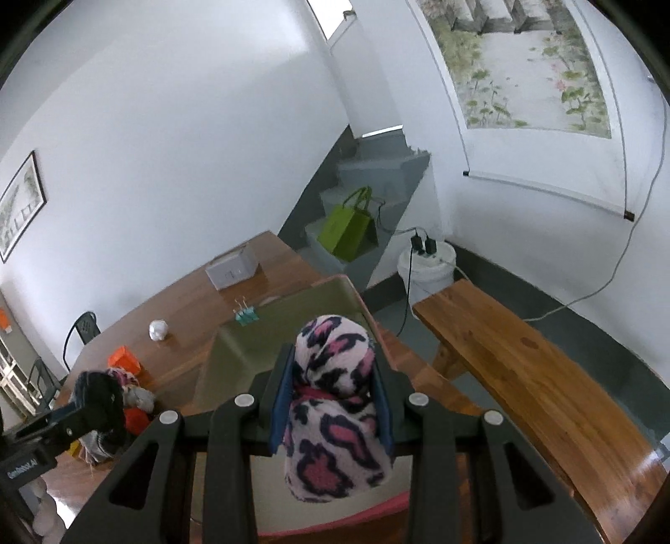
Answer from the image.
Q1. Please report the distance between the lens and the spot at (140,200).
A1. 152.7 cm

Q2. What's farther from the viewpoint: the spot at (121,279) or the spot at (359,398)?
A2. the spot at (121,279)

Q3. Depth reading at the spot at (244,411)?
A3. 7.3 cm

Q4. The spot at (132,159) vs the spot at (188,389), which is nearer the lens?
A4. the spot at (188,389)

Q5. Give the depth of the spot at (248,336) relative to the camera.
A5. 31.7 cm

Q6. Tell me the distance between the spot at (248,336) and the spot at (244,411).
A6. 25.7 cm

